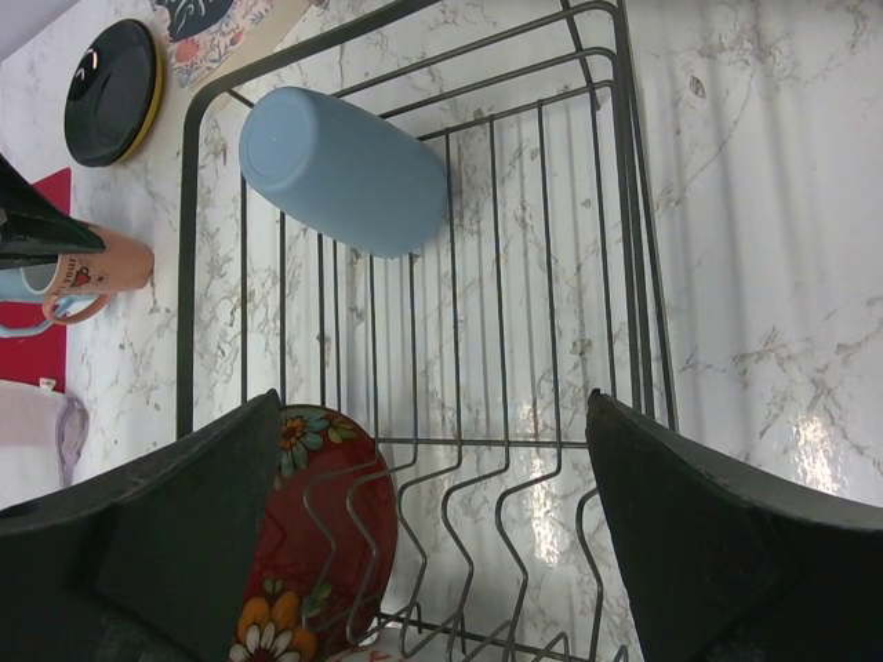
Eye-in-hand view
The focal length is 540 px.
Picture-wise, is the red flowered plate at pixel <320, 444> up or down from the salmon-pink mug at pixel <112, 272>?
Down.
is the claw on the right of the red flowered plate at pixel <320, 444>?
Yep.
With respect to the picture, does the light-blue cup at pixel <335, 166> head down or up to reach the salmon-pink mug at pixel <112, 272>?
Down.
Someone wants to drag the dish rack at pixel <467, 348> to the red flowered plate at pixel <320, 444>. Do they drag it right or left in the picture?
Left.
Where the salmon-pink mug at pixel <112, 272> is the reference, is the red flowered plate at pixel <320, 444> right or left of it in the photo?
Right.
